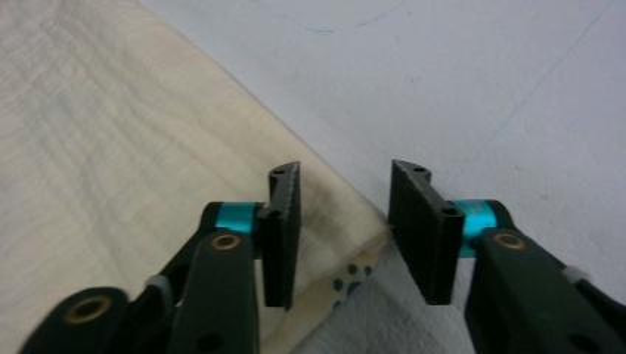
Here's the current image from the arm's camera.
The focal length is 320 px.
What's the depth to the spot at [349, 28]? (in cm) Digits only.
15

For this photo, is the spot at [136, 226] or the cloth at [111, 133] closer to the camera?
spot at [136, 226]

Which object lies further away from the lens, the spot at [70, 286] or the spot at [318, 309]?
spot at [70, 286]

